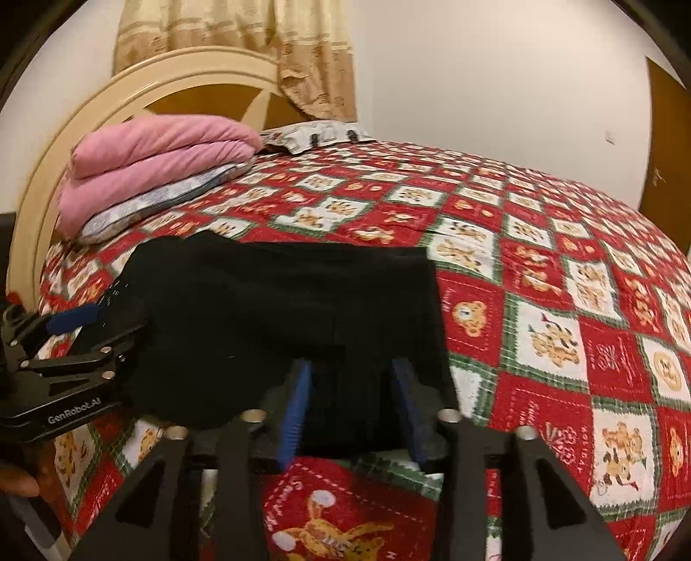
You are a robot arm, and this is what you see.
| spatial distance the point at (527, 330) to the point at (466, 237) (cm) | 15 |
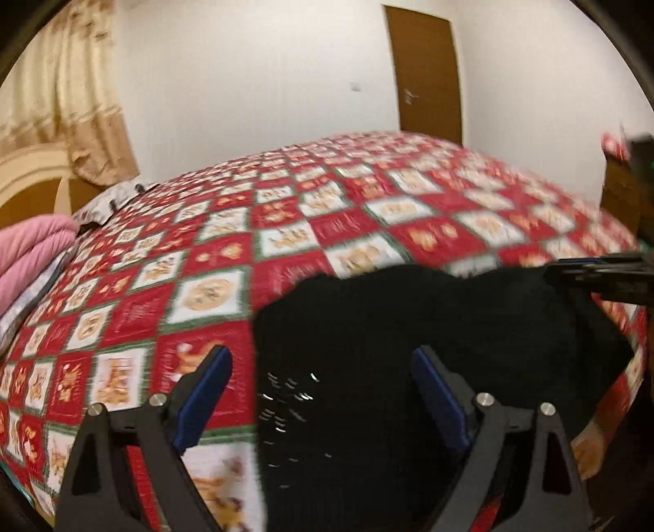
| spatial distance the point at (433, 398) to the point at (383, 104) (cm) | 267 |
